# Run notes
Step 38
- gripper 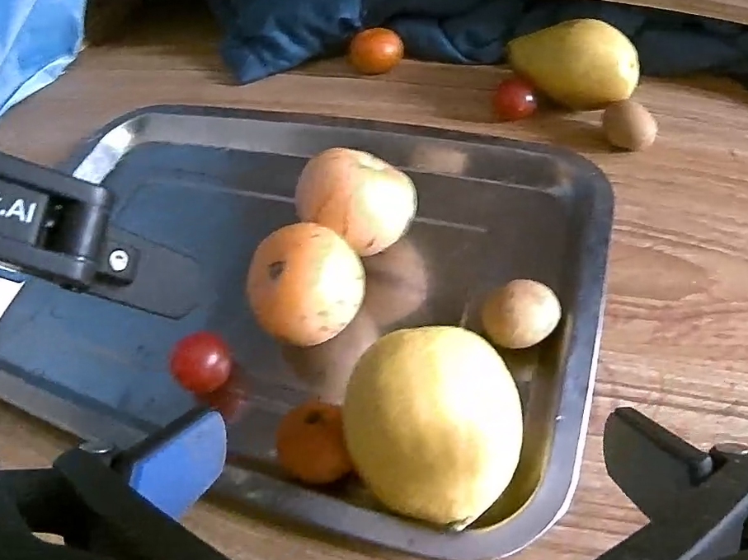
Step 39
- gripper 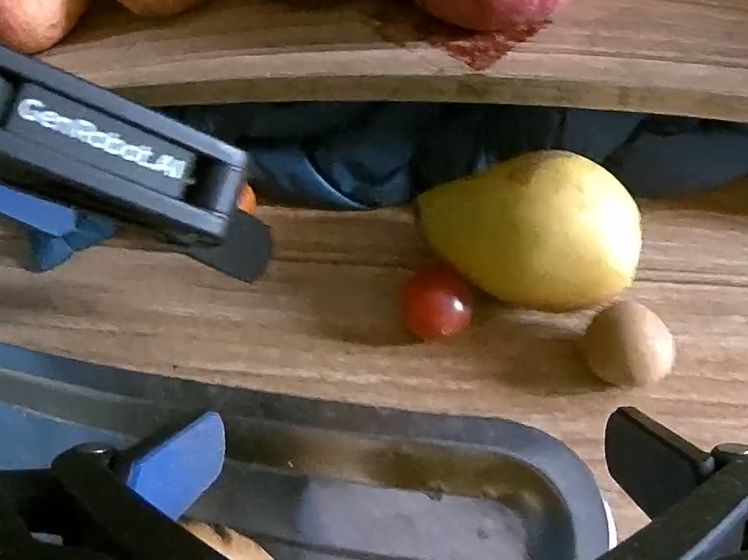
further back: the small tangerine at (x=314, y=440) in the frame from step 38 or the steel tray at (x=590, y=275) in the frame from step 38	The steel tray.
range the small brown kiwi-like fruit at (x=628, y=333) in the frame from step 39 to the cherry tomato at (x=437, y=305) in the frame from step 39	2.4 inches.
